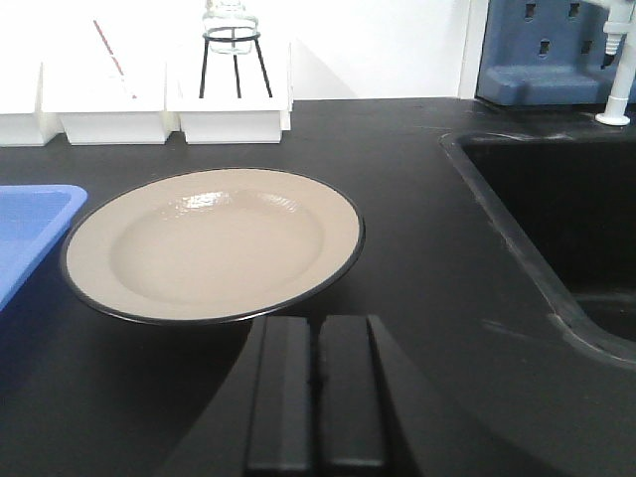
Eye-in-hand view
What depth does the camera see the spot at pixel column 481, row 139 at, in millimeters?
Estimated at 675 millimeters.

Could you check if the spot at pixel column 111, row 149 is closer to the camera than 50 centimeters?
Nope.

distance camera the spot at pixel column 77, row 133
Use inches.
Its depth is about 26.3 inches.

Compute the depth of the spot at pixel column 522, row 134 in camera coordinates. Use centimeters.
Depth: 68.7 centimeters.

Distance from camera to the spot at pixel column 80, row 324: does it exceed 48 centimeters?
Nope.

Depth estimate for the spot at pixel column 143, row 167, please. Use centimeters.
The spot at pixel column 143, row 167 sits about 61.4 centimeters away.

